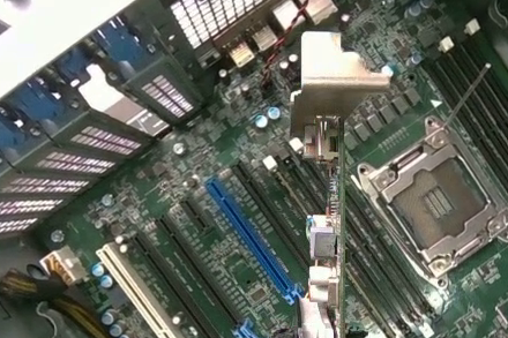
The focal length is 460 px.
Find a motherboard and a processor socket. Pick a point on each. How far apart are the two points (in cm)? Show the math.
Motherboard: at (198, 227), depth ~ 30.0 cm
Processor socket: at (441, 207), depth ~ 30.6 cm
Offset across the image ~ 16.3 cm
Depth offset = 30.6 - 30.0 = 0.6 cm
Distance = sqrt(offset across the image**2 + depth offset**2) = sqrt(16.3**2 + 0.6**2) = 16.3 cm
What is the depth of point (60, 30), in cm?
15.1
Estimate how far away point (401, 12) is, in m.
0.302
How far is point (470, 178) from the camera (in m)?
0.306
